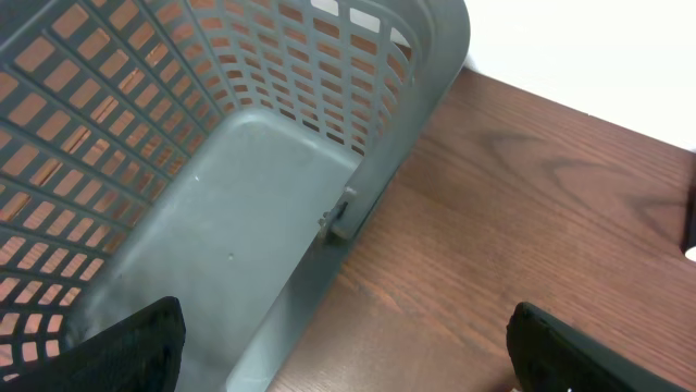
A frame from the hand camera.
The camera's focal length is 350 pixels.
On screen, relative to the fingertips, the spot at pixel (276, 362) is lower.
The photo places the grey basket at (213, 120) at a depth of 18 in.
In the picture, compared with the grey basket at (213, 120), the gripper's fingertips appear lower.
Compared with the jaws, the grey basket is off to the left.
